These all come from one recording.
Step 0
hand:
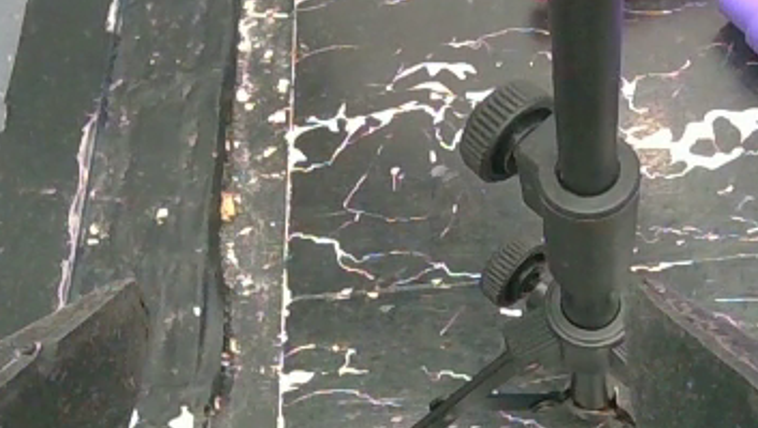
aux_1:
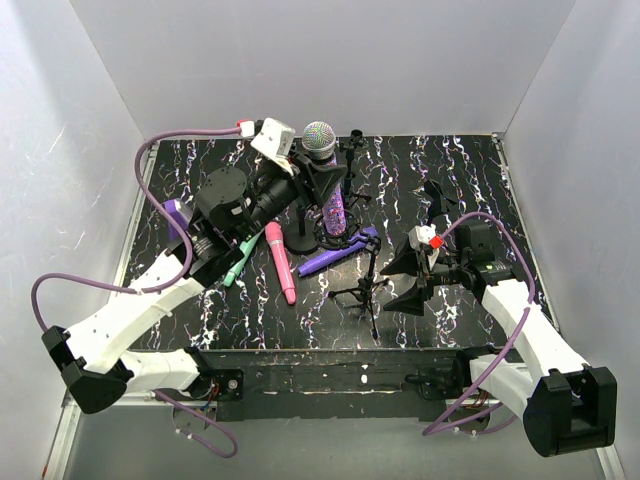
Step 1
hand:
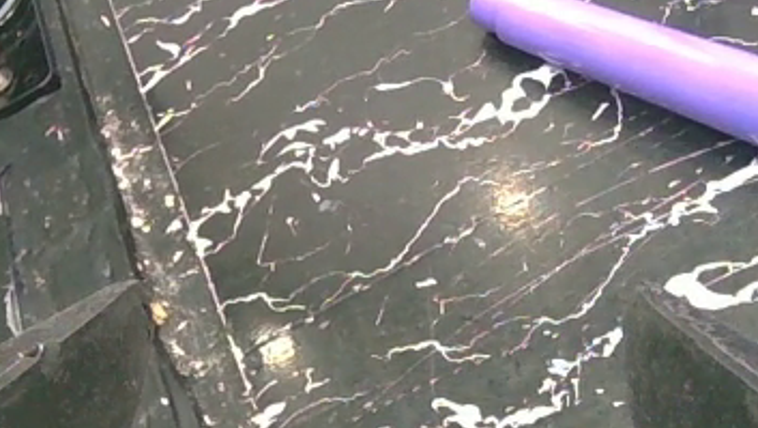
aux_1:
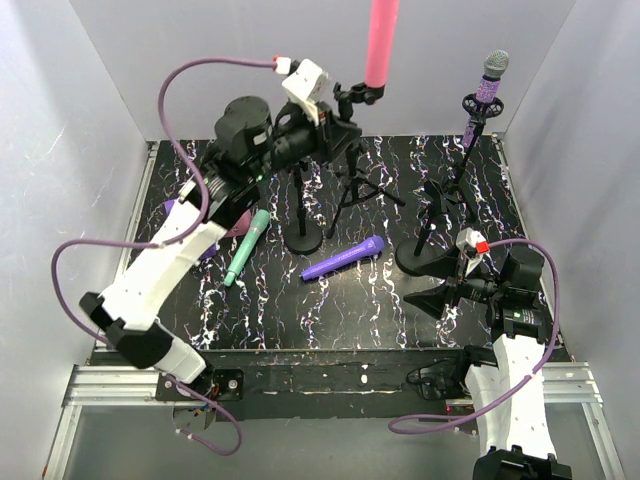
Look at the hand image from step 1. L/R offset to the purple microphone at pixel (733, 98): Right by 13.9 cm
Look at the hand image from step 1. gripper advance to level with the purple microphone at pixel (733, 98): 16.6 cm
